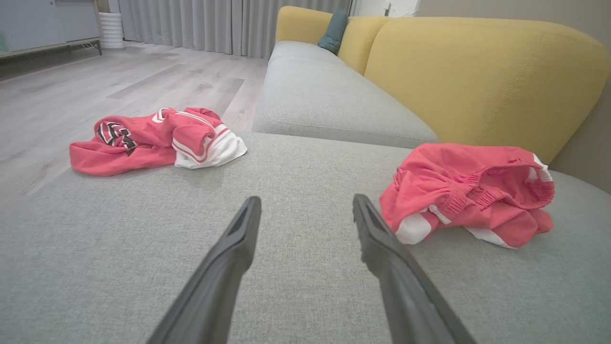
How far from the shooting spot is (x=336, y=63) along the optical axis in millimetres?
1544

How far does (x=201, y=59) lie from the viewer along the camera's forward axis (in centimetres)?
277.5

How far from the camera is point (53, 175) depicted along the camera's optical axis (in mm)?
788

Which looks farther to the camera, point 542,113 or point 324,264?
point 542,113

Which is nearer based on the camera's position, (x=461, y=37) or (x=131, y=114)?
(x=461, y=37)

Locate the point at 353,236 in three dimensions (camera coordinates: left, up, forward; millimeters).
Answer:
(-51, -58, 247)

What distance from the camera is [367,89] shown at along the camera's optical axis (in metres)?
0.954

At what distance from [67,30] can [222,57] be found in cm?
160.0

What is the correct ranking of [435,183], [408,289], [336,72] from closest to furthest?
[408,289] < [435,183] < [336,72]

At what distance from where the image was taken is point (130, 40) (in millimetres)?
3181

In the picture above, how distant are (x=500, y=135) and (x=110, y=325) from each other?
847mm

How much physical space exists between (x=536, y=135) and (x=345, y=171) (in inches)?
25.30

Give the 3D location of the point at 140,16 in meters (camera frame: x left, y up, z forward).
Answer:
(2.249, 2.263, 3.032)

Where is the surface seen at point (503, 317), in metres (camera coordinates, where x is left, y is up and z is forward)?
(-0.177, -0.121, 0.199)

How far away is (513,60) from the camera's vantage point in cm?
55.6

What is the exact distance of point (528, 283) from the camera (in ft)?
0.755

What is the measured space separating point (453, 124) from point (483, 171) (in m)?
0.540

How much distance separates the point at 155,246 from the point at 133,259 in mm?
20

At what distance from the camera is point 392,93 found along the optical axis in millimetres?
1126

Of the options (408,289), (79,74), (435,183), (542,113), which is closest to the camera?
(408,289)

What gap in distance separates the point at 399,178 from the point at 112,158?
0.362 meters

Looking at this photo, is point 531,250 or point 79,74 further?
point 79,74

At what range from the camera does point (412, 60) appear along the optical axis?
0.998 metres
